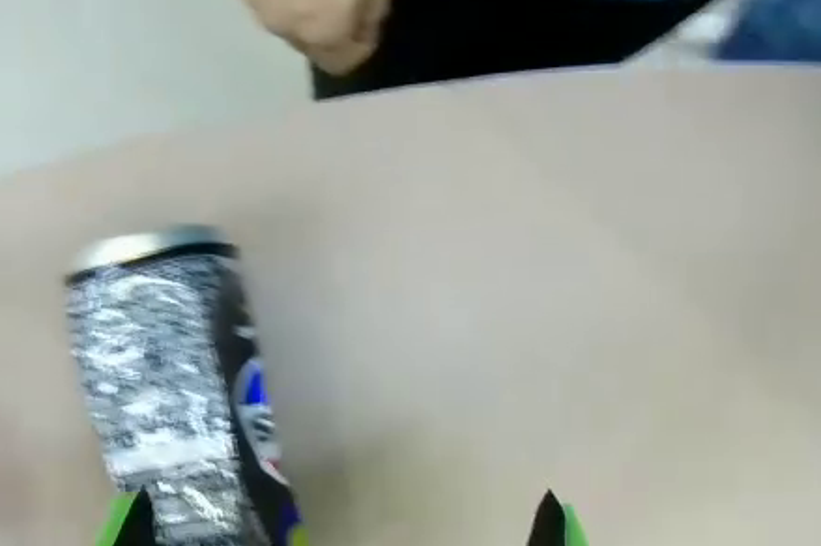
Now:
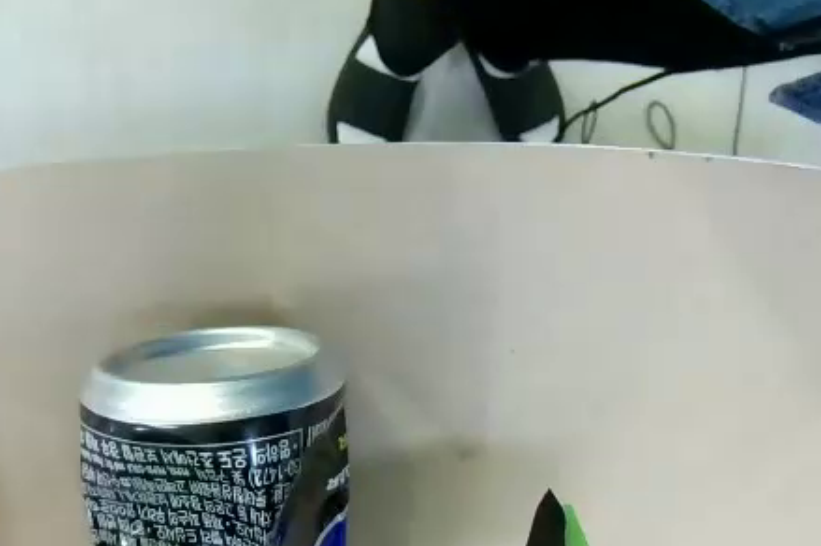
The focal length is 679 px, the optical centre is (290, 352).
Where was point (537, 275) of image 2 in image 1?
[384, 184]
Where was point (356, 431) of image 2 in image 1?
[270, 318]
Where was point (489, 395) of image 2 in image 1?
[367, 277]
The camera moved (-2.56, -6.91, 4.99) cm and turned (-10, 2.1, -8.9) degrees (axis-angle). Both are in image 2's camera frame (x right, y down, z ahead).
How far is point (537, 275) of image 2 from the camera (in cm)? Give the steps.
Match in image 1: (384, 184)
Lens distortion: too large to triangulate
Depth by eye ≈ 15.7 cm
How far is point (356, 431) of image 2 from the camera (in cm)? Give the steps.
Match in image 1: (270, 318)
Lens distortion: small
With the camera's turn undone = (270, 318) rotated by (10, -2.1, 8.9) degrees = (259, 192)
Shift in y = 192 - 431 = -239 px
Pixels from centre = 192 - 352 = -160 px
Depth = (focal length × move down - pixels from centre × move ahead) / shift = (679 × (-6.91) - (-160) × 4.99) / (-239) = (-4691.89 - (-798.4)) / (-239) = -3893.49 / (-239) = 16.3 cm
